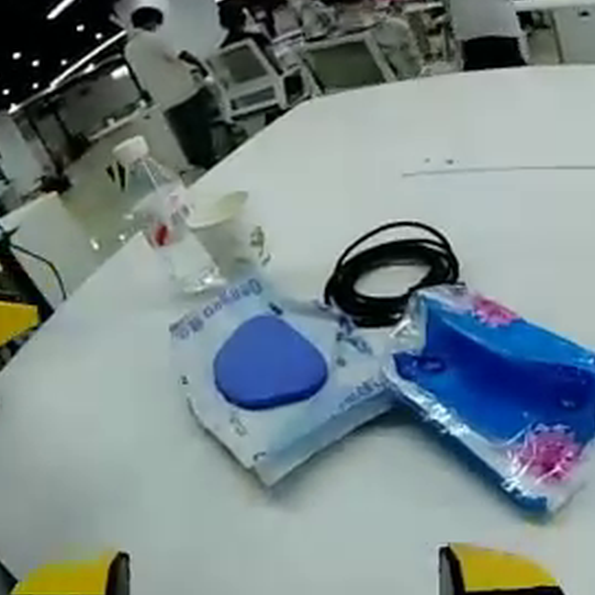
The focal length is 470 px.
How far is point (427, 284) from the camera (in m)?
0.33
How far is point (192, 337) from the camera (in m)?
0.40
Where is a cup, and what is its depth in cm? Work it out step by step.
Location: (222, 225)
Edge pixels: (203, 245), (254, 224)
Apparent size = √((254 - 203)² + (245 - 224)²) = 55 px
True size ≈ 5.1 cm
Distance = focal length · true size / apparent size = 470 · 5.1 / 55 = 43.6 cm
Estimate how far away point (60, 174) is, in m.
5.13
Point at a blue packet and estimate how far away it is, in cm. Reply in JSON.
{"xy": [517, 394], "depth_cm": 22.3}
